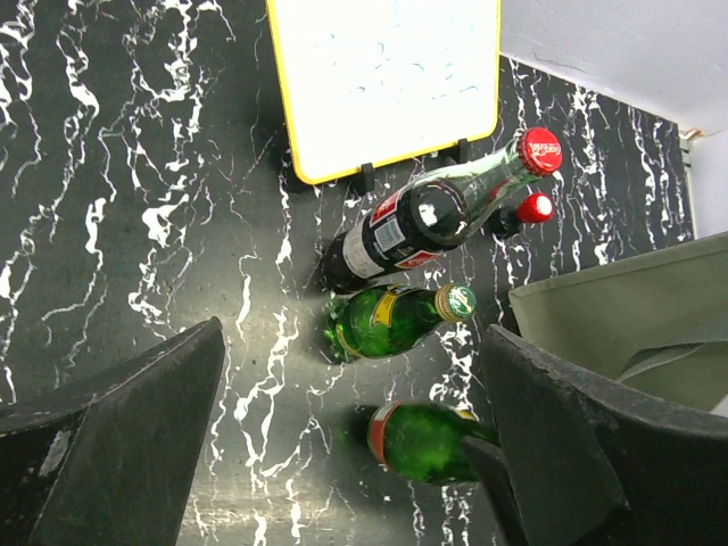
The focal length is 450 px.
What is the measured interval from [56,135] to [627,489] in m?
0.49

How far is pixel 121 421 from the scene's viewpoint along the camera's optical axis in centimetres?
8.8

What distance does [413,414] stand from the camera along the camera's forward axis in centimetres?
37.0

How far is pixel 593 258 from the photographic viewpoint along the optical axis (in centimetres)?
65.1

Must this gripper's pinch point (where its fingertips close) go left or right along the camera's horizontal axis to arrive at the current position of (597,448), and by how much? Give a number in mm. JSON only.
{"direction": "right", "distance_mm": 43}

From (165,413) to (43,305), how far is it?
34.2cm

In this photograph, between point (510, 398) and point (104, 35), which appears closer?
point (510, 398)

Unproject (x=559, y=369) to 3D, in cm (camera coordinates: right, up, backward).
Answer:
(4.6, -2.1, -10.0)

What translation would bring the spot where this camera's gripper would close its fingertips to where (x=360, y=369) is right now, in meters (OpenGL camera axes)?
(0.006, -0.079, -0.323)

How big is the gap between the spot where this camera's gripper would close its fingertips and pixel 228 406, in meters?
0.31

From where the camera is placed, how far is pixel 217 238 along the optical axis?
1.448ft

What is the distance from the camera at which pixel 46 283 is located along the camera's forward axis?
1.232ft

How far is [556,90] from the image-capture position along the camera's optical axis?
698mm

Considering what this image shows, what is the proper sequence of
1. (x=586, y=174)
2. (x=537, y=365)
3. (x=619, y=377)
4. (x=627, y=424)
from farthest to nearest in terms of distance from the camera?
1. (x=586, y=174)
2. (x=619, y=377)
3. (x=537, y=365)
4. (x=627, y=424)

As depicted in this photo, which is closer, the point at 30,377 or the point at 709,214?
the point at 30,377

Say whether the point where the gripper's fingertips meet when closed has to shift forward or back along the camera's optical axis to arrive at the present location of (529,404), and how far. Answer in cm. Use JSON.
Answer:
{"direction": "back", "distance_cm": 4.3}

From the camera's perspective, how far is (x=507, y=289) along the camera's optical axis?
57.5cm

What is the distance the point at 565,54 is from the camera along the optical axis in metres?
0.68

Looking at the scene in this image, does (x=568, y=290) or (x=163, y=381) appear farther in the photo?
(x=568, y=290)

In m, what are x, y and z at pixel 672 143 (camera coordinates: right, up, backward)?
(0.574, 0.239, -0.797)

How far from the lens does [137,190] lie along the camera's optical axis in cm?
42.0

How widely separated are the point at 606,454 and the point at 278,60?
16.34 inches

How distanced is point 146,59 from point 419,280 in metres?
0.37

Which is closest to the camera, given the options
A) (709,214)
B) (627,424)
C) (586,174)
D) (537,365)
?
(627,424)

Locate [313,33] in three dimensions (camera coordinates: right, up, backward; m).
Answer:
(-0.039, 0.226, -0.412)

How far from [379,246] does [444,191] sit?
0.08m

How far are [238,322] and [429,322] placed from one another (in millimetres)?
193
